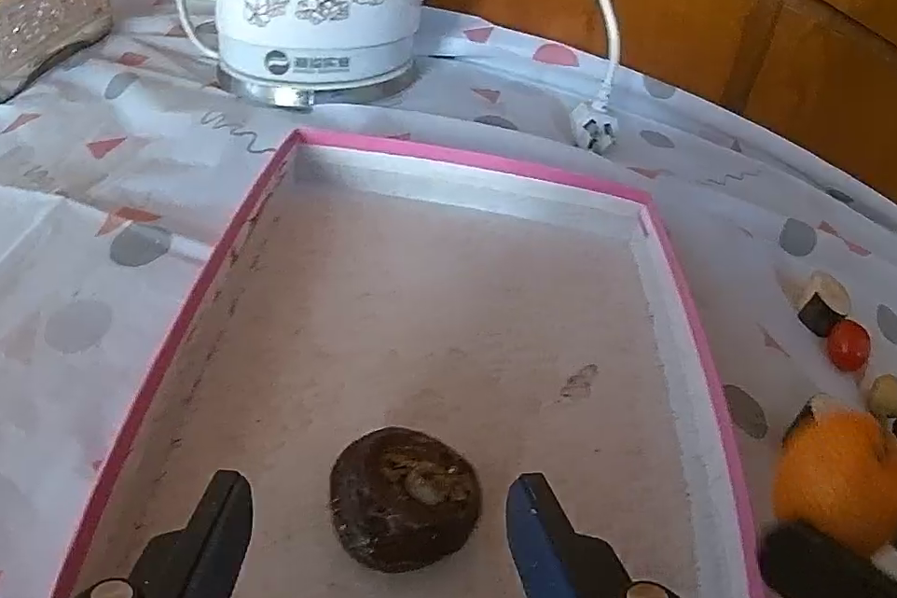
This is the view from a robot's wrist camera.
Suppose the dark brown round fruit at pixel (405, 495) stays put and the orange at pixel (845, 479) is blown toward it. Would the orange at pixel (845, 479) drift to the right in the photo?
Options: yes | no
no
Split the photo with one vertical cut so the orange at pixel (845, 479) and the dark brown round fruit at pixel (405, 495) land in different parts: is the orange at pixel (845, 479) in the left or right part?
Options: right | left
right
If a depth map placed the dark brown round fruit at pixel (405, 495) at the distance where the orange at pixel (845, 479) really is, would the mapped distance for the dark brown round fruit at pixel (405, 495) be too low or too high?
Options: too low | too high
too low
